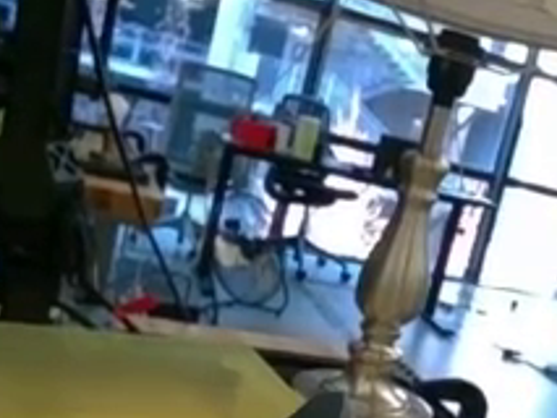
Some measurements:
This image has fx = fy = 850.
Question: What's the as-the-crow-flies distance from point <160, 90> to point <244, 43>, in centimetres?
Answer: 49.8 centimetres.

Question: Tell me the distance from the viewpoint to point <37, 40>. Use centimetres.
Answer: 68.2 centimetres.

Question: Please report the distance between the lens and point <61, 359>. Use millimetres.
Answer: 632 millimetres.

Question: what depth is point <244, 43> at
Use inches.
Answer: 183.2 inches.

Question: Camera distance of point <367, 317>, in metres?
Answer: 0.699 metres.

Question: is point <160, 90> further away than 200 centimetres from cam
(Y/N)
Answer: Y.

